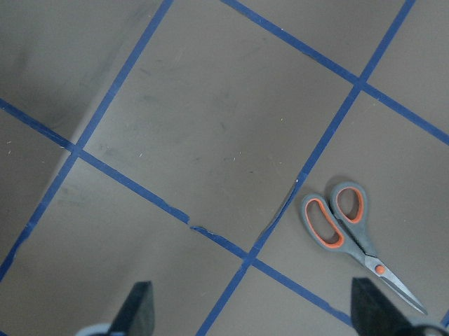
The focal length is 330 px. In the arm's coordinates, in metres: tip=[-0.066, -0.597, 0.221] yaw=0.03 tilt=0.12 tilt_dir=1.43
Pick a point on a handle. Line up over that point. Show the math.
Handle: pixel (356, 225)
Where the gripper would land: (234, 221)
Error right in the picture ≈ 0.137 m
Error up in the picture ≈ -0.006 m
Picture right, in the arm's axes = (cos(yaw), sin(yaw)) = (cos(0.03), sin(0.03)) = (1.000, 0.030)
Picture up, in the arm's axes = (-sin(yaw), cos(yaw)) = (-0.030, 1.000)
Move = error right * picture right + error up * picture up = 0.137 * (1.000, 0.030) + (-0.006) * (-0.030, 1.000) = (0.137, -0.002) m
New position = tip + move = (-0.066, -0.597) + (0.137, -0.002) = (0.071, -0.599) m
Length of the move = sqrt(0.137^2 + (-0.002)^2) = 0.137 m
Lined up before the move (within 0.02 m)? 0.137 >= 0.02, so no
